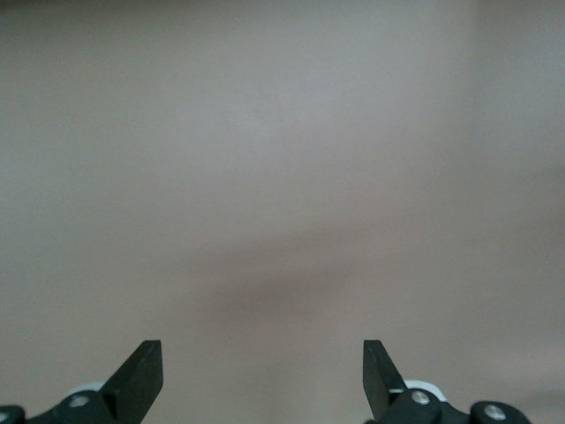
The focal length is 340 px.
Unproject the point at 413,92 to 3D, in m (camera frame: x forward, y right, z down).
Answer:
(0.598, 0.226, -0.217)

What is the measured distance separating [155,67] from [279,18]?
224 mm

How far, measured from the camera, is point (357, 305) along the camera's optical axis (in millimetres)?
647

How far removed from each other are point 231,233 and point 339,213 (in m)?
0.198

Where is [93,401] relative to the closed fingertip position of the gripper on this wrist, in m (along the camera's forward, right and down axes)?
(-0.060, -0.049, -0.005)

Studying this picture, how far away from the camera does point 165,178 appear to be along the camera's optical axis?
0.600 meters

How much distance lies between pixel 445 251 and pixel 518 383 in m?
0.324

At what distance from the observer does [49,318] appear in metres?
0.625

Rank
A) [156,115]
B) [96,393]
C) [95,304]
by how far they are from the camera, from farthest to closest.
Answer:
[95,304] → [156,115] → [96,393]

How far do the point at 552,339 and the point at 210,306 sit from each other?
67.5 cm

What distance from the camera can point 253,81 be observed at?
1.916ft

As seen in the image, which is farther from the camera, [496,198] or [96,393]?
[496,198]

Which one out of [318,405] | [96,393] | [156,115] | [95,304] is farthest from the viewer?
[318,405]

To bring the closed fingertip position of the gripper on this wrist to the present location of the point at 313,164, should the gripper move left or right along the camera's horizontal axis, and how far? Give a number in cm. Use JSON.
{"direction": "right", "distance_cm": 6.1}

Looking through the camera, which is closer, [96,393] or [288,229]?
[96,393]

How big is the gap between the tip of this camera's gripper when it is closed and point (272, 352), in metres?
0.528

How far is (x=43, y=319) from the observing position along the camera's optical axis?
0.625m

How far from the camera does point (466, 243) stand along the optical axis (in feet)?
2.098

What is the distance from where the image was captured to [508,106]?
1.995ft

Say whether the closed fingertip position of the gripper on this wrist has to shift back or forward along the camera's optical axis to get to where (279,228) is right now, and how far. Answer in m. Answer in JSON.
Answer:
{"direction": "forward", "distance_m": 0.457}

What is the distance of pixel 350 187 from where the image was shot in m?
0.616

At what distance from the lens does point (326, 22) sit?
22.68 inches

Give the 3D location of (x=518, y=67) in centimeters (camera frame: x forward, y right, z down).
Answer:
(60.0, 41.3, -26.2)

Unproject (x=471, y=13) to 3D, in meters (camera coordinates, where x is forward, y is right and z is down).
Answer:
(0.585, 0.322, -0.348)

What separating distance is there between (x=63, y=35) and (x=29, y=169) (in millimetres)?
231

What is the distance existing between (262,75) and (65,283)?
0.514 m

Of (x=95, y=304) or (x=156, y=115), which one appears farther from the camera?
(x=95, y=304)
